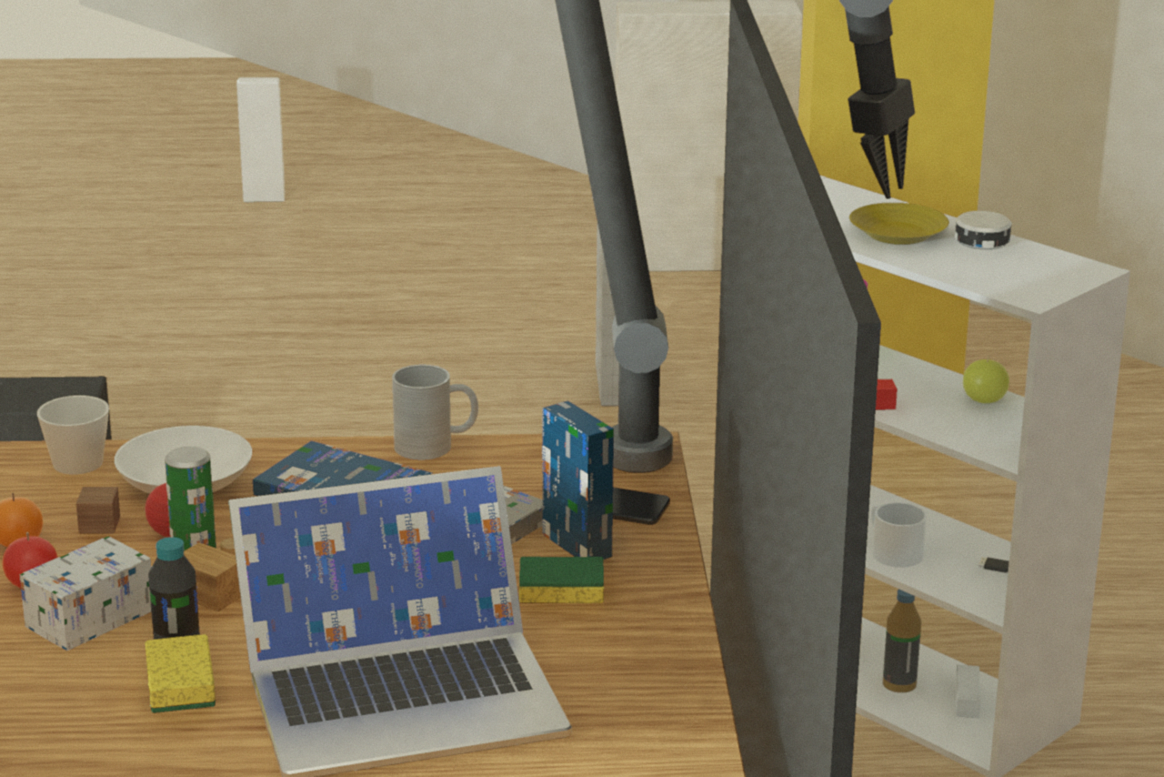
Based on this photo, what's the distance between the can near 190,496 and the bottle near 173,592? approx. 0.19 metres
Estimate, in the real 3D scene, the distance from the cup near 75,432 to the sponge near 180,673. approx. 0.56 metres
In this picture, how far from the camera is the spot at pixel 129,573? approx. 2.64 metres
What's the z-distance of the sponge near 180,673 from the camera? approx. 2.51 metres
Check: the bottle near 173,592 nearer than 4 metres to camera? yes
Can you tell me which is farther away, the spot at pixel 919,583 or the cup near 75,432? the spot at pixel 919,583
